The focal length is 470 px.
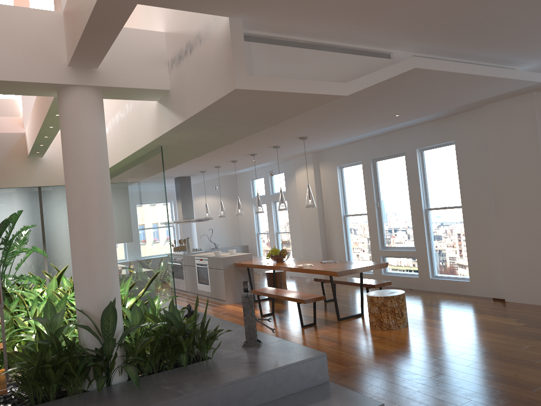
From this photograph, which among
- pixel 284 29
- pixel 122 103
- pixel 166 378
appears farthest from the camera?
pixel 122 103

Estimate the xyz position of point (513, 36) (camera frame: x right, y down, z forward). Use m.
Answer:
(1.94, -1.32, 3.73)

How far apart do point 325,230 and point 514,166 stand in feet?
14.5

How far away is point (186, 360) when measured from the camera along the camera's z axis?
3.60 meters

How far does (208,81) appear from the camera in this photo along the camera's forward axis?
317cm

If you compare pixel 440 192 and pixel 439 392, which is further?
pixel 440 192

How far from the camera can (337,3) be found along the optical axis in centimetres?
281

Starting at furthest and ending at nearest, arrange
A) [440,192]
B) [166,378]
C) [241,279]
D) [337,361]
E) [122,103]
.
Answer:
[241,279], [440,192], [122,103], [337,361], [166,378]

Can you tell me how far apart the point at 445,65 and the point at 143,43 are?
2.46 metres

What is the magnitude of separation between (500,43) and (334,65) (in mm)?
1518

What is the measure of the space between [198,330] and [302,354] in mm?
897

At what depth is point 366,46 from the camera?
3.61 metres

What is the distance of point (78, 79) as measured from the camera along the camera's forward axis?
136 inches

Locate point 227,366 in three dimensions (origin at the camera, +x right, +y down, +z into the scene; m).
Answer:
(-0.33, 1.25, 3.58)

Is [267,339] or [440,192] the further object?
[440,192]

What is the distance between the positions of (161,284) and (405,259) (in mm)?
4817

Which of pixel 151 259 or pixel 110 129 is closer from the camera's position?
pixel 151 259

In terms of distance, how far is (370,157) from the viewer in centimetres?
861

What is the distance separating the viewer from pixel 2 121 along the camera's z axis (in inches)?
278

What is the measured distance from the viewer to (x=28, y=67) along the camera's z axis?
10.8ft

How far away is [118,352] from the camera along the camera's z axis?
3.49m

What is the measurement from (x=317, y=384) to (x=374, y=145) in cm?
570

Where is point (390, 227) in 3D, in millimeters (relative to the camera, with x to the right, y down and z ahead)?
(2158, 432, 8412)
